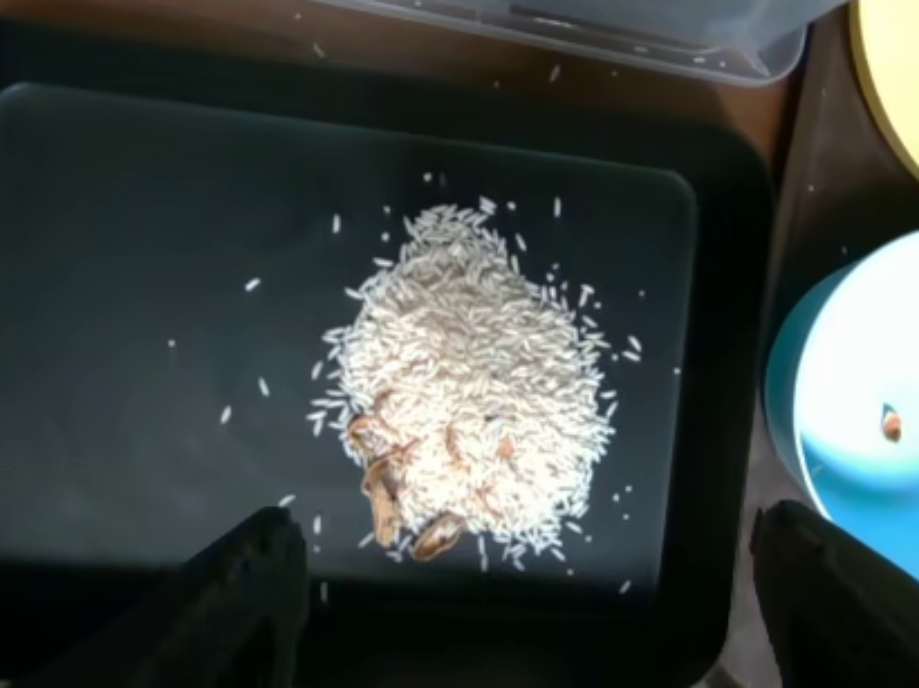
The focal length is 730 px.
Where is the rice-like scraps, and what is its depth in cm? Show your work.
Location: (471, 388)
Edge pixels: (459, 538), (475, 209)
Size in the image = sqrt((475 - 459)**2 + (538 - 209)**2) = 329 px
Actual size ~ 11.7 cm
Depth = focal length * actual size / size in the image = 730 * 11.7 / 329 = 26.0 cm
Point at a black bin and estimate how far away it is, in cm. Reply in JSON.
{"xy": [93, 287], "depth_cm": 24.2}
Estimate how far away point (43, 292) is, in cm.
23.9
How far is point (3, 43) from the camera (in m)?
0.217
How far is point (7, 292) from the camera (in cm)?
23.8
